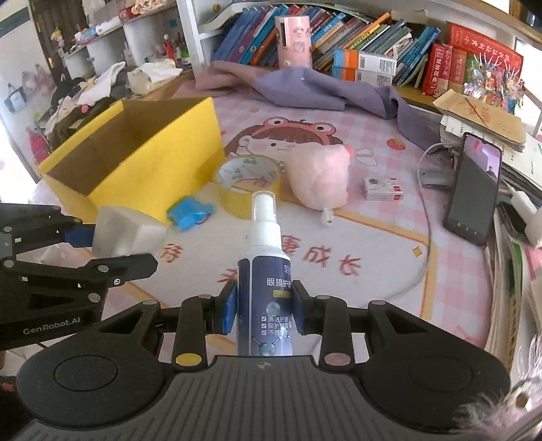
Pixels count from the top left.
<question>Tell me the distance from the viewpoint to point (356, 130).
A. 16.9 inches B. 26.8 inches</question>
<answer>A.</answer>
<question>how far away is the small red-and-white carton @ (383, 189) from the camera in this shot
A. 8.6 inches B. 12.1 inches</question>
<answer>B.</answer>
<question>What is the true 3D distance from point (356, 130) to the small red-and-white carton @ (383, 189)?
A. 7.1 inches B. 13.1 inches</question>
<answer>A.</answer>
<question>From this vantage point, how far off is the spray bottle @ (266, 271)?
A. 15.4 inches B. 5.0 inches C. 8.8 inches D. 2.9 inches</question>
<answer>B.</answer>
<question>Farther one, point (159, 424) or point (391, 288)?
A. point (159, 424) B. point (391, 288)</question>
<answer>B.</answer>
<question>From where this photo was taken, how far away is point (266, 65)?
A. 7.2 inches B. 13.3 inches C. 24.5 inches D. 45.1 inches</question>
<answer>C.</answer>
